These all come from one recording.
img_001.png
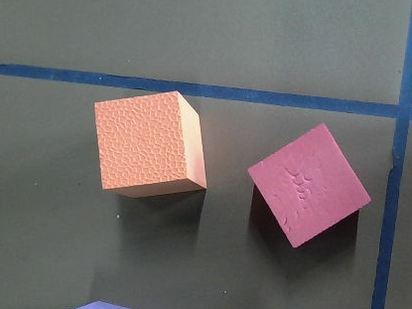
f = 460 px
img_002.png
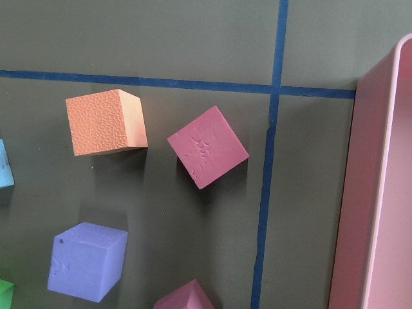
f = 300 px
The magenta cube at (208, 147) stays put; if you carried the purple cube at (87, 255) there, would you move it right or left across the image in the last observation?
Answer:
right
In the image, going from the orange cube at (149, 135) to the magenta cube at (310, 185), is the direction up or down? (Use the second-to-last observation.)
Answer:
down
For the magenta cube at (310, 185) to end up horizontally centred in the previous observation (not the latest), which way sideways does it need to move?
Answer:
left
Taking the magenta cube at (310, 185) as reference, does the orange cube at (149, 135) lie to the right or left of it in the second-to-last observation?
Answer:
left
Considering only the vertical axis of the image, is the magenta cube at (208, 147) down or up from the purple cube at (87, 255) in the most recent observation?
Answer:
up
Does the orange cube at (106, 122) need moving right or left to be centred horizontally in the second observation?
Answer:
right
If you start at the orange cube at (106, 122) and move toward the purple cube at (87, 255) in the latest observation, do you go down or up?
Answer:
down
